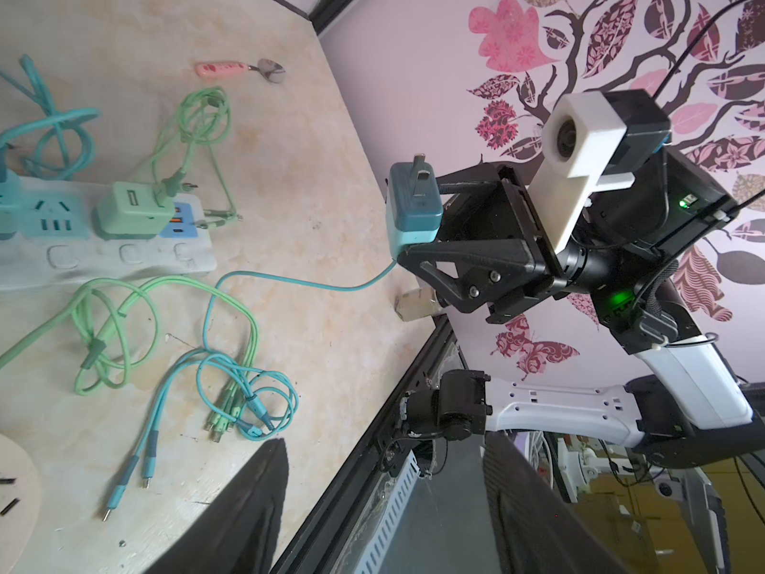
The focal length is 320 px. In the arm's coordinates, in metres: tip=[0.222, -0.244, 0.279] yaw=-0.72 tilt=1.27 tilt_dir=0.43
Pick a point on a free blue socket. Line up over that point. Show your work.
Free blue socket: at (51, 219)
Going straight down, the gripper lands at: (89, 487)
Offset right in the image ~ -0.096 m
Offset up in the image ~ 0.151 m
Image right, in the arm's axes = (cos(yaw), sin(yaw)) = (cos(-0.72), sin(-0.72)) = (0.752, -0.659)
Image up, in the arm's axes = (-sin(yaw), cos(yaw)) = (0.659, 0.752)
Move = offset right * image right + offset up * image up = -0.096 * (0.752, -0.659) + 0.151 * (0.659, 0.752) = (0.027, 0.177) m
Target = tip + move = (0.222, -0.244) + (0.027, 0.177) = (0.249, -0.067) m
Length of the move = sqrt(0.027**2 + 0.177**2) = 0.179 m
Lined up already (within 0.02 m)? 0.179 >= 0.02, so no
